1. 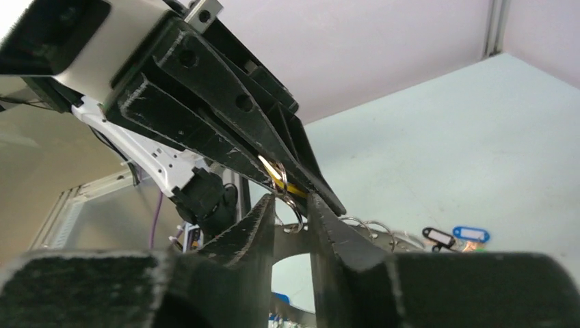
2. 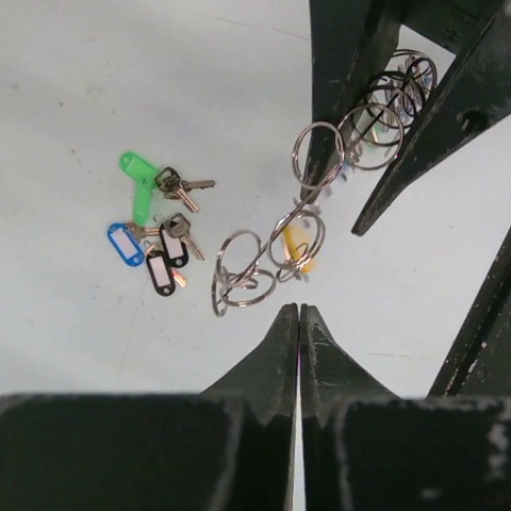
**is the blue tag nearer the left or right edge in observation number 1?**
right

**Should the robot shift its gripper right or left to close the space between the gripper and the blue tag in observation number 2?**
left

